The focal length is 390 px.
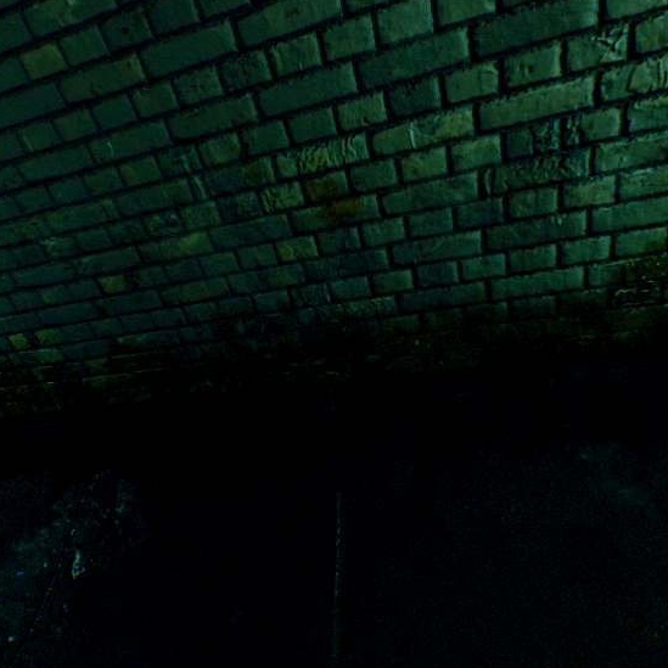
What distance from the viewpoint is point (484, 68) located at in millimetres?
1049

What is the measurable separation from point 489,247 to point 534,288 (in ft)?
0.74

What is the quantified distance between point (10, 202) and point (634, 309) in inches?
90.8

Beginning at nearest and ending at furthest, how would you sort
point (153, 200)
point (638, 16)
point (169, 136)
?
1. point (638, 16)
2. point (169, 136)
3. point (153, 200)

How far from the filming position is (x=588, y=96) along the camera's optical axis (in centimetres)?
105

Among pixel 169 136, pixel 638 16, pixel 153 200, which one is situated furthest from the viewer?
pixel 153 200

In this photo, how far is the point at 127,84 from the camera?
1.20 meters

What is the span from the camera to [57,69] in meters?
1.21

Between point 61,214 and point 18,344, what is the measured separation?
2.55 ft

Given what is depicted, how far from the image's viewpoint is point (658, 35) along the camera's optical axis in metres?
0.96

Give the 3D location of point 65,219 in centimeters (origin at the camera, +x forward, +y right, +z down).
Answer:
(148, -102, -44)

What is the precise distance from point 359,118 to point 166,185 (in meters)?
0.70

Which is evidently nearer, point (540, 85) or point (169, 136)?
point (540, 85)

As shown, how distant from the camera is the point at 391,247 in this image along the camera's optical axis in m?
1.34

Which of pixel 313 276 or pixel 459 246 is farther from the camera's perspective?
pixel 313 276

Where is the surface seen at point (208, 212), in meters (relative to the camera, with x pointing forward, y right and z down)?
(1.38, -0.45, -0.44)

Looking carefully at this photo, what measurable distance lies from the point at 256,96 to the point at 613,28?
973mm

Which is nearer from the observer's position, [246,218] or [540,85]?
[540,85]

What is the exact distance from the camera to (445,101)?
1.10 m

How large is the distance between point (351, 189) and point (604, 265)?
0.87m

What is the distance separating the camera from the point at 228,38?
3.60 feet

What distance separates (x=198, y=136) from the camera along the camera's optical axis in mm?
1251

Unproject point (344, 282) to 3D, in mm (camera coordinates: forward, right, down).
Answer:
(1437, 41, -193)
